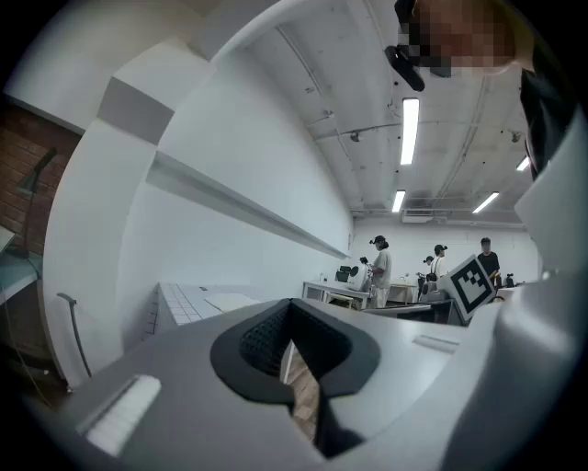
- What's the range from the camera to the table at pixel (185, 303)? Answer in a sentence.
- The table at pixel (185, 303) is at a depth of 52.5 centimeters.
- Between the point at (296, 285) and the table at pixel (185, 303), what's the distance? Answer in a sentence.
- The vector from the point at (296, 285) to the table at pixel (185, 303) has a length of 163.3 centimeters.
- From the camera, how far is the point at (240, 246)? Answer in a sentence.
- The point at (240, 246) appears at a camera distance of 118.4 centimeters.
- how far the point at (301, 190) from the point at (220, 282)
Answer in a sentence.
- The distance separating the point at (301, 190) and the point at (220, 282) is roughly 141.3 centimeters.
